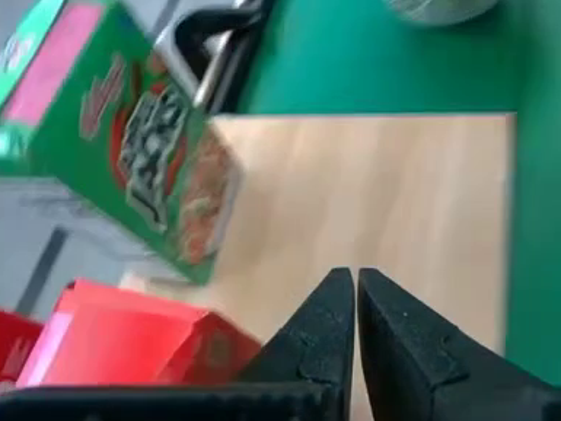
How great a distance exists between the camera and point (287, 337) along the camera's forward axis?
0.07 meters

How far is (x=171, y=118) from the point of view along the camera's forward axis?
20.8cm

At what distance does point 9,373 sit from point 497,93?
0.29 m

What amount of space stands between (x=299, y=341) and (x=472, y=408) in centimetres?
2.9

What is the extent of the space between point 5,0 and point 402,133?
119.37 inches

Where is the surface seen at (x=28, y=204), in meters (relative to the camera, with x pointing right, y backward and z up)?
(-0.093, -0.180, 0.002)

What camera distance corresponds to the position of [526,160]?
26.1 centimetres

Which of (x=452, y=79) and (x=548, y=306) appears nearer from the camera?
(x=548, y=306)

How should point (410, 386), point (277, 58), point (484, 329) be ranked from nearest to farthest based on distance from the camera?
1. point (410, 386)
2. point (484, 329)
3. point (277, 58)

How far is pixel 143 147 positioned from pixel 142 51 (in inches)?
1.48

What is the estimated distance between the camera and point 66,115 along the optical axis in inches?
6.29

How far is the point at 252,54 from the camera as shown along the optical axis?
1.258ft

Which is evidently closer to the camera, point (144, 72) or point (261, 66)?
point (144, 72)

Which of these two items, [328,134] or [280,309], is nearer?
[280,309]

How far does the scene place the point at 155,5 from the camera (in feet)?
6.91

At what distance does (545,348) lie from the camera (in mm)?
214

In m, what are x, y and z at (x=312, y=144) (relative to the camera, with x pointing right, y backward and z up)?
(0.018, -0.264, 0.037)

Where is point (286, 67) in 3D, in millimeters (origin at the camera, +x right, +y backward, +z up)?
(5, -365, 111)

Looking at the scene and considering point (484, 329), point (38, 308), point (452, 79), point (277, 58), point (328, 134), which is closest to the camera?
point (484, 329)

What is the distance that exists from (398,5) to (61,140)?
0.23m

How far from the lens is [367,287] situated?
0.299 feet

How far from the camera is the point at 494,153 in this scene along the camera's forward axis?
0.22 metres

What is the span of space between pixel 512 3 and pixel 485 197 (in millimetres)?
188
